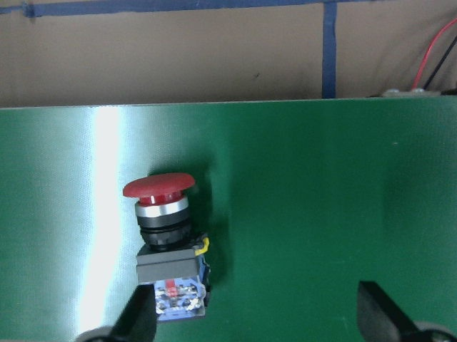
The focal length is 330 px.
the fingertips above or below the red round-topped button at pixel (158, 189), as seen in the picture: Below.
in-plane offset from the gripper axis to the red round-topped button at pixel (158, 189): Left by 2.0 inches, up by 1.8 inches.
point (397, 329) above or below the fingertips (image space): Below.
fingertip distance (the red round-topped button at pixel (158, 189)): 2.8 inches.
